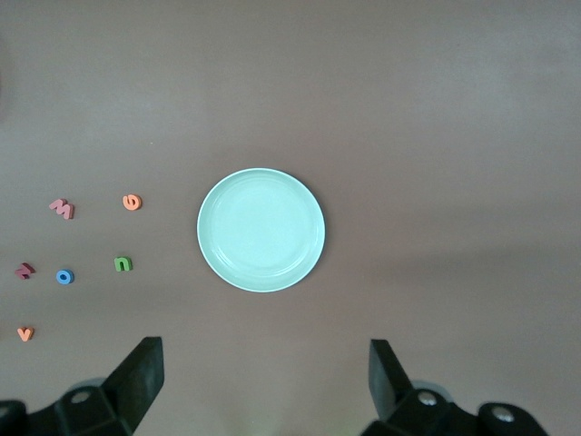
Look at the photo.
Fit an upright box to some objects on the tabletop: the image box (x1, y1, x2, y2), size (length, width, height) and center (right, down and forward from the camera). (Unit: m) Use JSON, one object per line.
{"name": "turquoise plate", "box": [197, 168, 325, 292], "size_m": [0.194, 0.193, 0.018], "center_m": [-0.046, 0.020, 0.558]}

